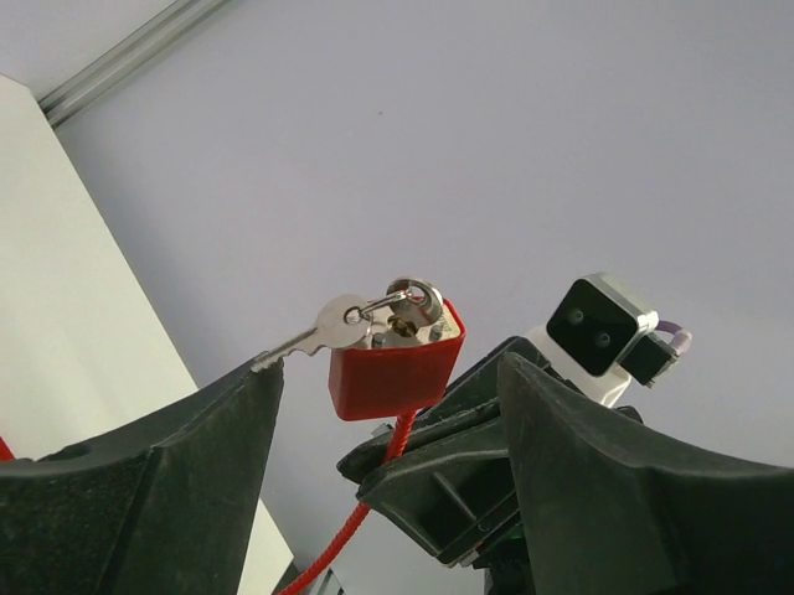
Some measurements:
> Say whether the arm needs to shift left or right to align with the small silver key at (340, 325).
left
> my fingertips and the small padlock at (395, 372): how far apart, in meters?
0.022 meters
